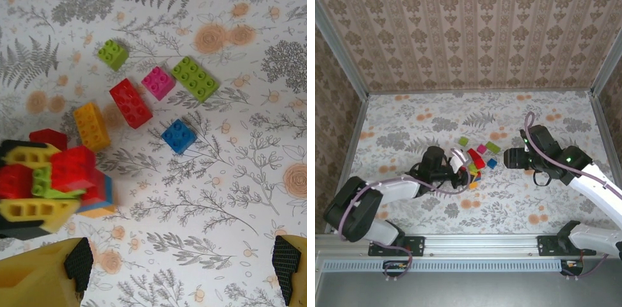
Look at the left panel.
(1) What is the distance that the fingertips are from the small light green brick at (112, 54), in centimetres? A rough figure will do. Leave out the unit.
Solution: 33
